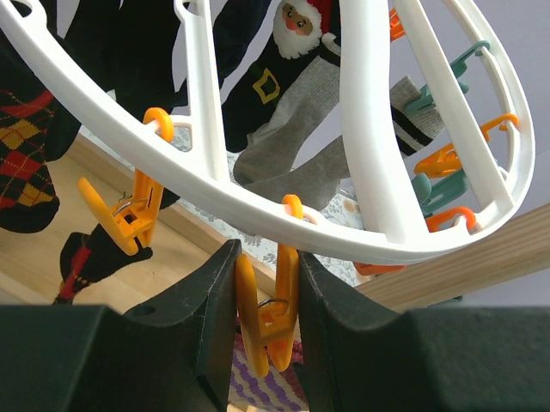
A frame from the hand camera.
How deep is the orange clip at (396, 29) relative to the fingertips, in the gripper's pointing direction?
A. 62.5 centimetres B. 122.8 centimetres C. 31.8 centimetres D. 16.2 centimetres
D.
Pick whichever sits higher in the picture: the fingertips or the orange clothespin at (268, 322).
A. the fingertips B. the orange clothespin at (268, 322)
A.
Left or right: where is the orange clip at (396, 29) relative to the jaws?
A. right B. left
A.
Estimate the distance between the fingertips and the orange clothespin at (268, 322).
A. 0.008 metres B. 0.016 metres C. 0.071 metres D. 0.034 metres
D.
